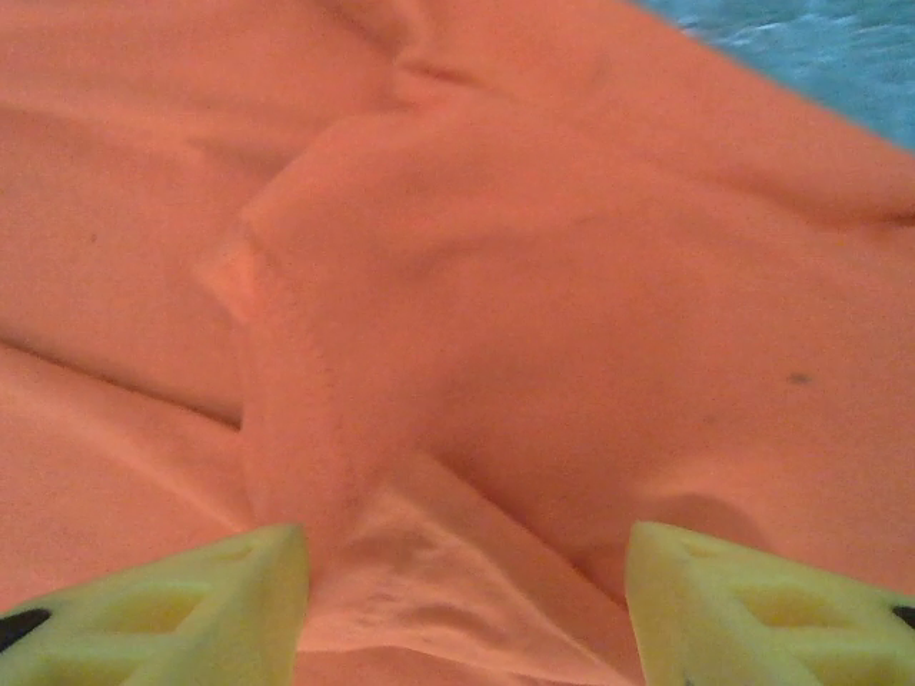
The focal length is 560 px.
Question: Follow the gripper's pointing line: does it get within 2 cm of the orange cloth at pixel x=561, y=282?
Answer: No.

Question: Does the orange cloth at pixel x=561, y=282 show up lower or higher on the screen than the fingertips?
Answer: The orange cloth at pixel x=561, y=282 is higher in the camera image.

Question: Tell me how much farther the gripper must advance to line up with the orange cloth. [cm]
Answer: About 5.8 cm, forward only.

